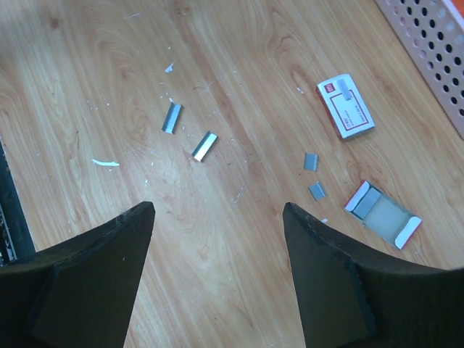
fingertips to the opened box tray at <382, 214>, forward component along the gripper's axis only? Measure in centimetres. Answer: 7.5 cm
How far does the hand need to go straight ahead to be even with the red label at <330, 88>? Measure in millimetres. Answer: 193 mm
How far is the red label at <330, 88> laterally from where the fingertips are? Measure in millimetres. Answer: right: 118 mm
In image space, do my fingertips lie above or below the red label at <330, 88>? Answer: below
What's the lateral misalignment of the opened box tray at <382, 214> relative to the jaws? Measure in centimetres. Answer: right: 16.7 cm
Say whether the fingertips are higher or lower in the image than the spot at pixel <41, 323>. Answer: higher
